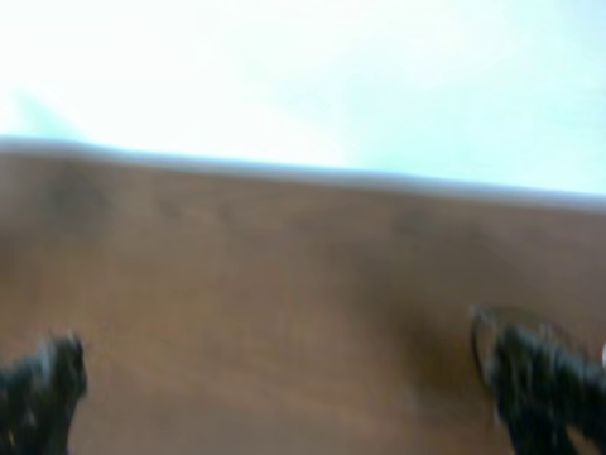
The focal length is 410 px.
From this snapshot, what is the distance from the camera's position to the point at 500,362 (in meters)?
0.088

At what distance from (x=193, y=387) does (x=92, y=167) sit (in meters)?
0.417

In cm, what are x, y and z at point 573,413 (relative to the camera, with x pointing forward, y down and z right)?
(6.8, 3.0, 4.3)

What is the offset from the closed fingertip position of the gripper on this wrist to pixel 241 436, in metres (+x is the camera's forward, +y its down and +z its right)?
(0.302, 0.170, -0.053)

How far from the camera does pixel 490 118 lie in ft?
1.684

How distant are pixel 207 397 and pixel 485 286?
0.343 metres

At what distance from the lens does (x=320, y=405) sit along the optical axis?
1.365ft

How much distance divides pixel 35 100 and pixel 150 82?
22.2 centimetres

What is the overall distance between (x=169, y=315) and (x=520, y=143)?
0.484 m

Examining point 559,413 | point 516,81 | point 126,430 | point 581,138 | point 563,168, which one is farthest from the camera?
point 563,168

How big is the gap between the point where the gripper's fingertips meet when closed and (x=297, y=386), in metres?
0.358

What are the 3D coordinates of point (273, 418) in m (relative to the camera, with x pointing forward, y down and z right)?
(0.407, 0.191, -0.030)

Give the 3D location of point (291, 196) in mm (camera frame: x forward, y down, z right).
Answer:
(600, -45, -18)

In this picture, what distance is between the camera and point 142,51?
0.522 m

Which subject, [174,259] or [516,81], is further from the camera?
[174,259]

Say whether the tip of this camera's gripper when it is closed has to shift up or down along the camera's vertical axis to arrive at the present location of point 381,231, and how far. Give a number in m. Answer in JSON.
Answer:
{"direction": "up", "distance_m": 0.029}

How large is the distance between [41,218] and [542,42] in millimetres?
677

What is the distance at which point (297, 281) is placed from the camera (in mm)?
509

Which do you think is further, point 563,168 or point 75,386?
point 563,168

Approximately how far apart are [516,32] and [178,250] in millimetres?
464

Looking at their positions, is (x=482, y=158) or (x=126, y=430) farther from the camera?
(x=482, y=158)

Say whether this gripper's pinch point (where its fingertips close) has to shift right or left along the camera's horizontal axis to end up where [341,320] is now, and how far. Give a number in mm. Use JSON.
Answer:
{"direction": "right", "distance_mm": 50}

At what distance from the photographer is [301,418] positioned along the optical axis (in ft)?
1.336

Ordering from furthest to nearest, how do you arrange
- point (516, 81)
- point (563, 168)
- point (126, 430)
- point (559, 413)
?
1. point (563, 168)
2. point (516, 81)
3. point (126, 430)
4. point (559, 413)

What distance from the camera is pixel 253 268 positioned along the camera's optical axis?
52.1 cm

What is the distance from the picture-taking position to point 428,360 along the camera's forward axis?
17.50 inches

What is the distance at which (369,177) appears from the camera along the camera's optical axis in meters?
0.619
